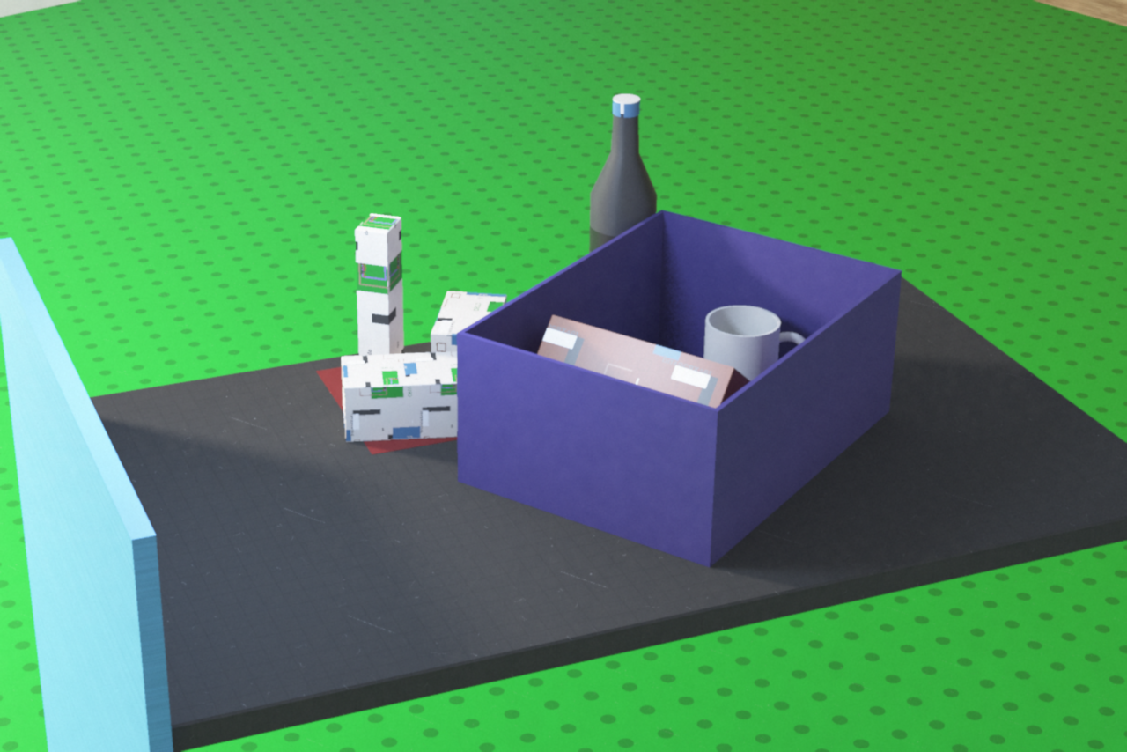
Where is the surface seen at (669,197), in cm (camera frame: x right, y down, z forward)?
(23.0, -38.6, 473.7)

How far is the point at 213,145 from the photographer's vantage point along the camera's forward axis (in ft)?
16.342

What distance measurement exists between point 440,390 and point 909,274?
87.91 inches

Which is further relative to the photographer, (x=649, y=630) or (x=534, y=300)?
(x=534, y=300)

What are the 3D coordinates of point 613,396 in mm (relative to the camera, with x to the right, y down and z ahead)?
(48, 20, 2107)

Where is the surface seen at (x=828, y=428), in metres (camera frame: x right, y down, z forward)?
(0.277, 0.055, 2.285)

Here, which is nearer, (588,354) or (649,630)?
(649,630)

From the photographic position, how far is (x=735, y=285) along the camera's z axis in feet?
8.090

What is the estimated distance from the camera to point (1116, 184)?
4.847 meters

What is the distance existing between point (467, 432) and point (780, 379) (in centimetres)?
32.7

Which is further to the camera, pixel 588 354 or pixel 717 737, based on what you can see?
pixel 717 737

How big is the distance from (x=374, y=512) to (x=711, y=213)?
2.553 meters

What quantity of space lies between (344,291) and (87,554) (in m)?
2.275

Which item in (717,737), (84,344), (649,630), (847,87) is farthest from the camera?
(847,87)

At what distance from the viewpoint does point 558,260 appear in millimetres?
4424

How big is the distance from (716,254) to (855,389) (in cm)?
25.1

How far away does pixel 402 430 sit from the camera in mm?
2339

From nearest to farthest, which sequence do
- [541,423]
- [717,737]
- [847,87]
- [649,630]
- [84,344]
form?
[649,630], [541,423], [717,737], [84,344], [847,87]

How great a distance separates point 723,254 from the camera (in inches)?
96.83

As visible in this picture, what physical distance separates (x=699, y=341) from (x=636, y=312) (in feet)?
0.287

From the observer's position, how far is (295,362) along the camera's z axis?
398.8 centimetres

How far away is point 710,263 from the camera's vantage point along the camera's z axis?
8.114ft

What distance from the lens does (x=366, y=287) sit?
237.2 centimetres
